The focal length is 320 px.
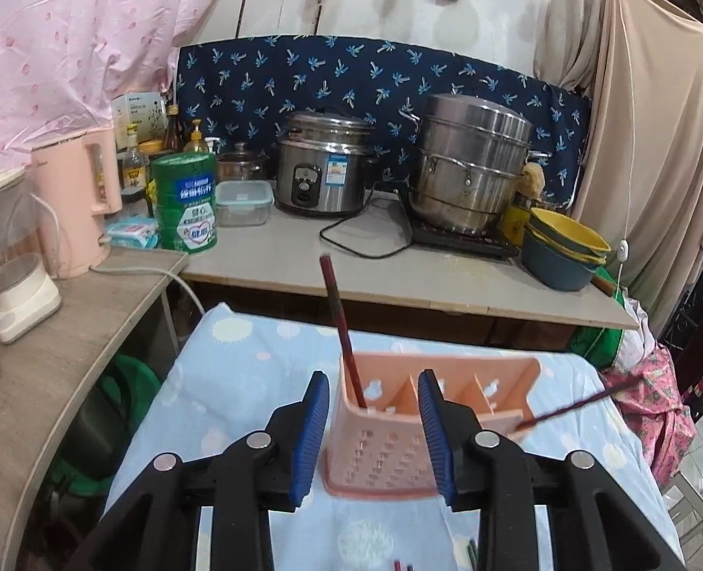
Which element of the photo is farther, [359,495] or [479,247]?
[479,247]

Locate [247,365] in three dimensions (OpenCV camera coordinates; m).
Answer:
(-0.133, 0.100, 0.387)

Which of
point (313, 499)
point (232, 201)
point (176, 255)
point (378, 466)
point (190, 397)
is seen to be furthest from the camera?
point (232, 201)

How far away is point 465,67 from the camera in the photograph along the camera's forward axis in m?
0.801

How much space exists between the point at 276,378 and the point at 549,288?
0.645 metres

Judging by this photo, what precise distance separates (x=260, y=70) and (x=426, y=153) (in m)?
0.620

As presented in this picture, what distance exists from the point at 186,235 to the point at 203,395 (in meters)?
0.340

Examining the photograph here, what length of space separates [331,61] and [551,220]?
0.790 m

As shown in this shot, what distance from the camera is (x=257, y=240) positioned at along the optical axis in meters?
0.666

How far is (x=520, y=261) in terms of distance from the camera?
0.778 m

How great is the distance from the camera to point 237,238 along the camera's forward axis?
657mm

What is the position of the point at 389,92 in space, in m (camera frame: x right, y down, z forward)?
(0.107, -0.593, 0.865)

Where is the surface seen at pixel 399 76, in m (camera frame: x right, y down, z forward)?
(0.137, -0.641, 0.834)

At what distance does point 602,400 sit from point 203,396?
59.8 centimetres

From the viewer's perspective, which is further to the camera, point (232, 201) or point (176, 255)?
point (232, 201)

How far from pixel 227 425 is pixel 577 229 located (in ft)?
2.968

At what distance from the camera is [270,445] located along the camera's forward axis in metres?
0.073

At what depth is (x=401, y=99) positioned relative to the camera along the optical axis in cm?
87.5

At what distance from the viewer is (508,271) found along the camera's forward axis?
711 millimetres

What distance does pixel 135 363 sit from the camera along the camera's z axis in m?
0.562

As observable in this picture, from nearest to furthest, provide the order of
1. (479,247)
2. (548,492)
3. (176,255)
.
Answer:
(548,492)
(176,255)
(479,247)

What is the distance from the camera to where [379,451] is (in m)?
0.218

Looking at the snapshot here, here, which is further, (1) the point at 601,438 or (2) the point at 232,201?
(2) the point at 232,201
